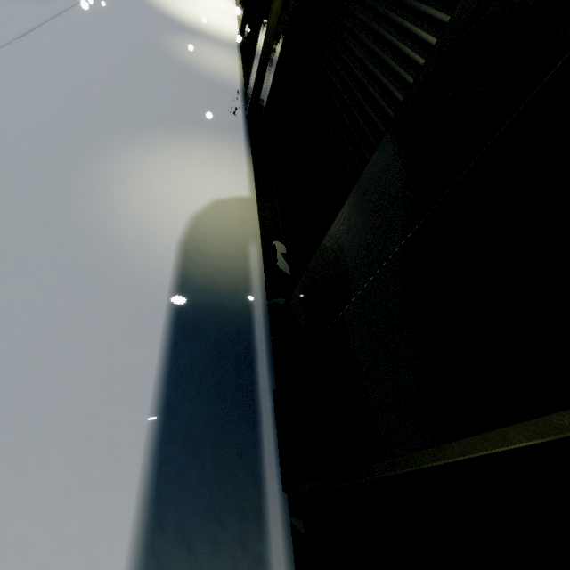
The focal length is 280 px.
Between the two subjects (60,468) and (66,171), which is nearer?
(60,468)

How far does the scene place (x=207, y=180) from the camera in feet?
17.1

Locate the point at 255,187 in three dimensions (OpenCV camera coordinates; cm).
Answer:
(-61, -200, 584)

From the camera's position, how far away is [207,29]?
11578 millimetres

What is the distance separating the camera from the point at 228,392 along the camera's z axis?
3010mm

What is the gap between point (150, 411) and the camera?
266 centimetres

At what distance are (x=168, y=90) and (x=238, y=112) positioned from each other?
5.64ft

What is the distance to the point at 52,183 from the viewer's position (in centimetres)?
397

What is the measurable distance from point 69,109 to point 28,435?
554 centimetres

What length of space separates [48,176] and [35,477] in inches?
150

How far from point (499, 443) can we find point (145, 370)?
9.45ft

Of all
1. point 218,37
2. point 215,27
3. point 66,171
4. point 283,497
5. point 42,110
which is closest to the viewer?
point 283,497

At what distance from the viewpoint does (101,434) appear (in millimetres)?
2441

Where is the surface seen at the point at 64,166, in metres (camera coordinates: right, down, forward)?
(-3.27, -1.75, 4.23)

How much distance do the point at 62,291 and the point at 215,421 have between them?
2158 millimetres

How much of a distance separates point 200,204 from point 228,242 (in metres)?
0.94

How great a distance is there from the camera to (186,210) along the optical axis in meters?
4.53

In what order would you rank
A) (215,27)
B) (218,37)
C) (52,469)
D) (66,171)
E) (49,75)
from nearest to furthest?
(52,469), (66,171), (49,75), (218,37), (215,27)

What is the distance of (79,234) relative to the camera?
360cm

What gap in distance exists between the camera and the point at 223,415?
9.37ft

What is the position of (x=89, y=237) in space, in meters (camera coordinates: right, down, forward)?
(-2.48, -0.61, 3.62)

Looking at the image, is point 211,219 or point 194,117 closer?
point 211,219

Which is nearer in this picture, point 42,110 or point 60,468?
point 60,468
